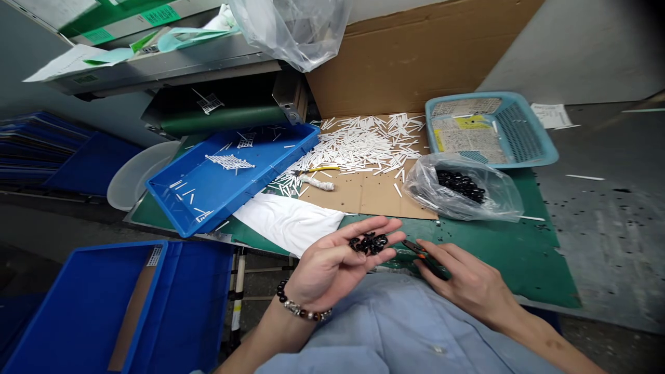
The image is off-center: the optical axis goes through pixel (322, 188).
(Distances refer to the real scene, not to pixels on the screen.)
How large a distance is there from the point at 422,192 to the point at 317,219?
0.265m

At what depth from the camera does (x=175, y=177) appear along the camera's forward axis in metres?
0.641

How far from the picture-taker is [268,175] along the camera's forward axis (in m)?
0.544

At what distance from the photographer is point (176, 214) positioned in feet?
1.854

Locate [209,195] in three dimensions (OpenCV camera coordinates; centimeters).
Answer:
(-39.0, 3.3, 57.1)

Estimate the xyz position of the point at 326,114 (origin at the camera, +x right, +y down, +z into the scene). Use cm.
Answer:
(1.4, -34.4, 58.5)

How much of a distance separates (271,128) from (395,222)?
0.639 m

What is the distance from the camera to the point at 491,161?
0.409 meters

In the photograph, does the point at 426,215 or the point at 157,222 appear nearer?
the point at 426,215

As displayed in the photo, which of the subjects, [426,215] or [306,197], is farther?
[306,197]

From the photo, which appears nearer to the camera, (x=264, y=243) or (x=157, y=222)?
(x=264, y=243)

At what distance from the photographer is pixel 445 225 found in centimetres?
37.7

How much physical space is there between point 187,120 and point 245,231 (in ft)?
1.575

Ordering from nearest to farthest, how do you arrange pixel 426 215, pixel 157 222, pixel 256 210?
pixel 426 215
pixel 256 210
pixel 157 222

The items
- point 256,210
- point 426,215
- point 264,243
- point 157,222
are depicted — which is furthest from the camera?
point 157,222

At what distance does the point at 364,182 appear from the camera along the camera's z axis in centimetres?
46.0

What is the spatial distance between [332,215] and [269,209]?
0.198 meters

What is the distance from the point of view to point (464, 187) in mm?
363

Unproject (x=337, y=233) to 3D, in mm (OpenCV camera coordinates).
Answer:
(19, 77, 212)

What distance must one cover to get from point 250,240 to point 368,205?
0.352 metres

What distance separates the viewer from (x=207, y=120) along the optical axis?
19.07 inches

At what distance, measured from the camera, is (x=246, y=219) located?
1.628 feet

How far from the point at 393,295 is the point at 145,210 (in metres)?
0.884
